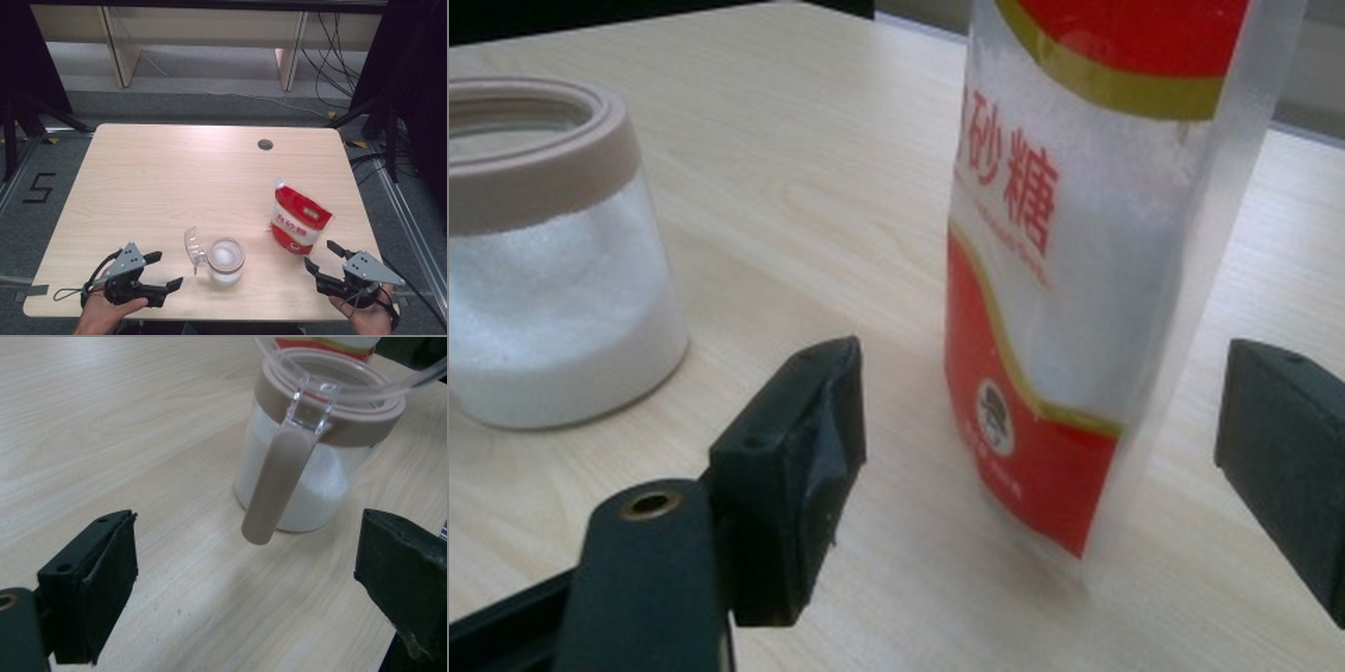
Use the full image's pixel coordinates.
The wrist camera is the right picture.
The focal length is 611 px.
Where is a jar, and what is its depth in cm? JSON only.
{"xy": [526, 253], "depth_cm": 16.9}
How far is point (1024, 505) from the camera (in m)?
0.178
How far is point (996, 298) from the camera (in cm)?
16.1
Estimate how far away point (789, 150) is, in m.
0.387
